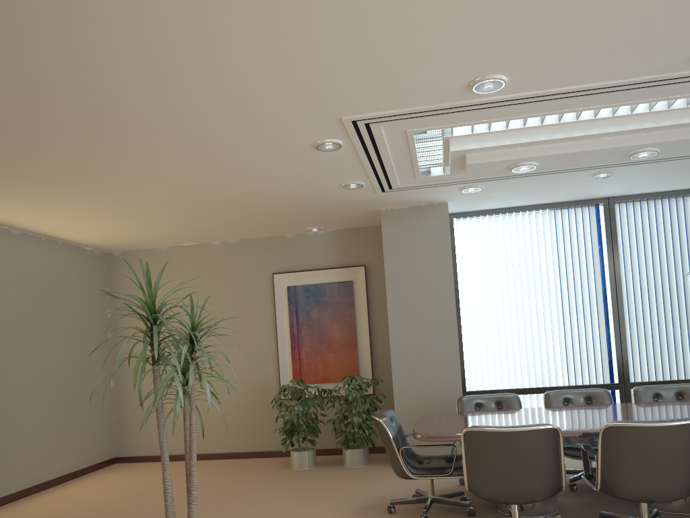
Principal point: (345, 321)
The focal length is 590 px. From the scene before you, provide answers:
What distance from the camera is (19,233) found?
6.95m

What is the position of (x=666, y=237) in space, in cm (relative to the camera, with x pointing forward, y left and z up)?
(722, -390, 103)

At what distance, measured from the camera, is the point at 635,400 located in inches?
229

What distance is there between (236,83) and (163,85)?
426 millimetres

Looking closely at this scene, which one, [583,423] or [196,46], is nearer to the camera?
[196,46]

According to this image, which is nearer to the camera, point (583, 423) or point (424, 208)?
point (583, 423)

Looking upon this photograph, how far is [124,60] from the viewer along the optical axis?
10.4 feet

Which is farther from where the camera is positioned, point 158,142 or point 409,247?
point 409,247

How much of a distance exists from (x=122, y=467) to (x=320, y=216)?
441cm

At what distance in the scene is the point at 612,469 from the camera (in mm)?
3838

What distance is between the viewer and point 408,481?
243 inches

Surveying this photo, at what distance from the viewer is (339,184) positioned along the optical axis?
231 inches

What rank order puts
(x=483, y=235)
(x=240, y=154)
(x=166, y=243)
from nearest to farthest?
1. (x=240, y=154)
2. (x=483, y=235)
3. (x=166, y=243)

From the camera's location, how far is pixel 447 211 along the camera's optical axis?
693 centimetres

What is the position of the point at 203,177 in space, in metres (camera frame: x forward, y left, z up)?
(5.31, 1.27, 1.30)

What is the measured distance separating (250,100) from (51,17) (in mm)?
1276

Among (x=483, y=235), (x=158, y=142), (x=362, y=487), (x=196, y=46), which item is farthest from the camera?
(x=483, y=235)

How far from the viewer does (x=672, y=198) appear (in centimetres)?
723

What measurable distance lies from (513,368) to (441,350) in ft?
3.89

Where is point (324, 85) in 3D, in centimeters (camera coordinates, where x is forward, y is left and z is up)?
(362, 13, 144)

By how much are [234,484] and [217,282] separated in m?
2.99

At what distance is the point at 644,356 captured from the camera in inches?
285

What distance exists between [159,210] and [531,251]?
4.49 metres
